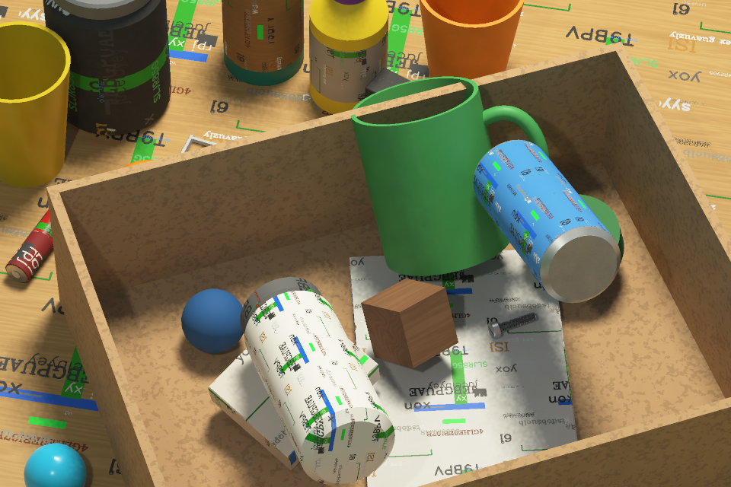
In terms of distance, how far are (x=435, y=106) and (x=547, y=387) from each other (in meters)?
0.201

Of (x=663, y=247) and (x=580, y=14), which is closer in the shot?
(x=663, y=247)

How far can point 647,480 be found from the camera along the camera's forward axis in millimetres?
1744

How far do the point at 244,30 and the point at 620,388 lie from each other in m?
0.375

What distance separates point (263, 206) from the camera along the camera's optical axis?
189.1 centimetres

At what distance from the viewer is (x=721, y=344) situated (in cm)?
183.8

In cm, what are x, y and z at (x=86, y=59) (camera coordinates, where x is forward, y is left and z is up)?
(192.9, 19.1, 12.6)

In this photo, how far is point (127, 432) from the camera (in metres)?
1.729

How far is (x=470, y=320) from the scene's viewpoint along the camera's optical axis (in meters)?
1.881

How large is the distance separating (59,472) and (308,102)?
0.379 meters

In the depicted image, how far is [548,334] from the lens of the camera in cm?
187.4

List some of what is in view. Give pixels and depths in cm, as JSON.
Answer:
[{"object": "can", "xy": [547, 221], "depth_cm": 173.6}, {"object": "bolt", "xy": [509, 324], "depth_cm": 186.9}]

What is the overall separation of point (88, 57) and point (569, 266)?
0.399m

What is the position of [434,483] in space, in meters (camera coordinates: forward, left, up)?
(1.673, -0.041, -0.143)

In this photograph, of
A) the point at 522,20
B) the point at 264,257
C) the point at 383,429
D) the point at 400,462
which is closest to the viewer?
the point at 383,429

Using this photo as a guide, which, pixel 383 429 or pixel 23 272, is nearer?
pixel 383 429

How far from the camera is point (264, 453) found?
1825 millimetres

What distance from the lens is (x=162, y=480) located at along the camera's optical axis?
5.483 feet
